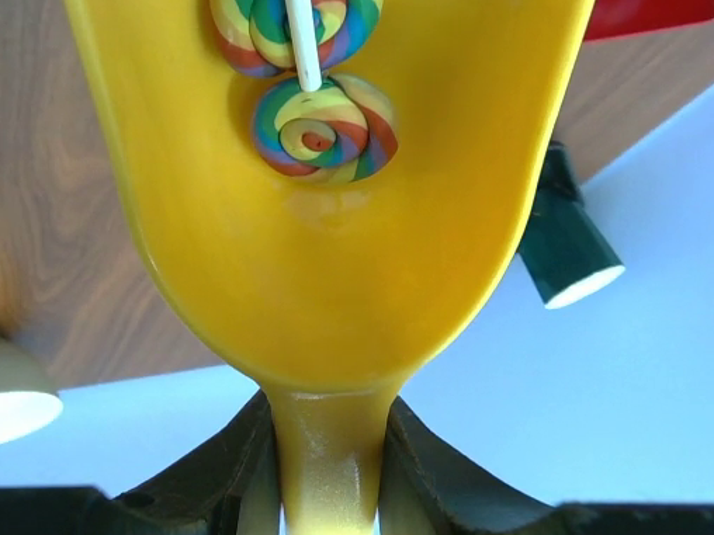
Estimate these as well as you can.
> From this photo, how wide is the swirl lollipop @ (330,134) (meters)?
0.016 m.
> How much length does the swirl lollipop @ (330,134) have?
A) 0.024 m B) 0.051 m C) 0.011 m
A) 0.024 m
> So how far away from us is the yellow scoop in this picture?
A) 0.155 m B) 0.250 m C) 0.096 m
C) 0.096 m
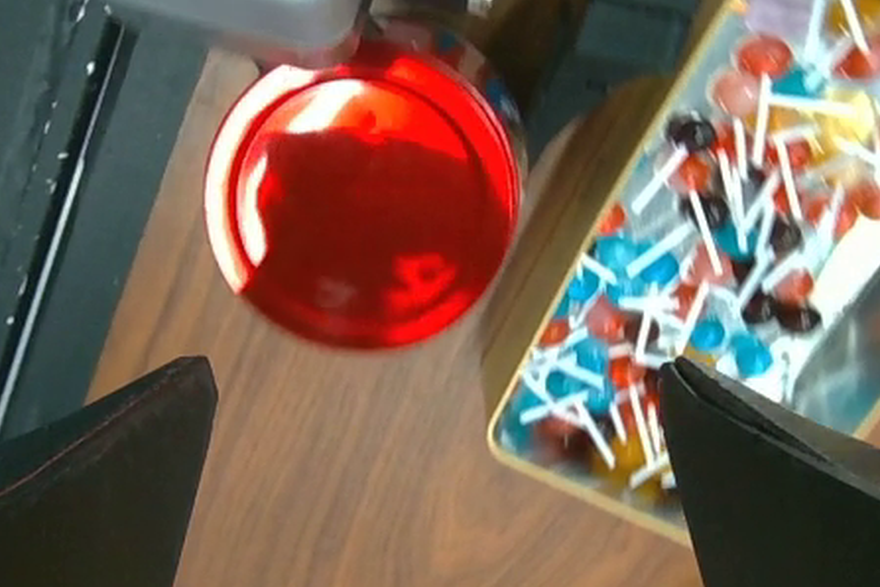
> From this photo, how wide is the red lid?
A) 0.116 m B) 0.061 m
B) 0.061 m
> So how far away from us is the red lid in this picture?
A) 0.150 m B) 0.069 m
A) 0.150 m
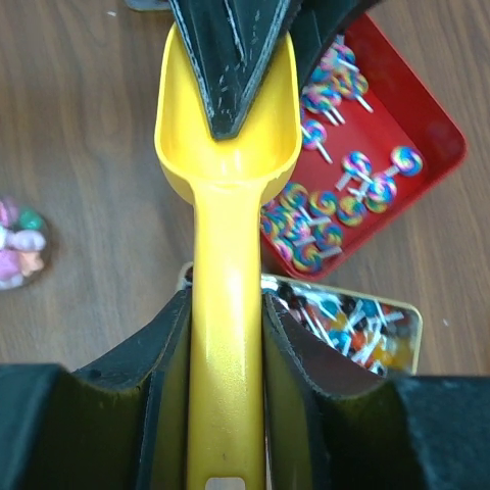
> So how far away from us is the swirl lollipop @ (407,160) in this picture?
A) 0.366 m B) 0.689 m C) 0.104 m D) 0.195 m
A) 0.366 m
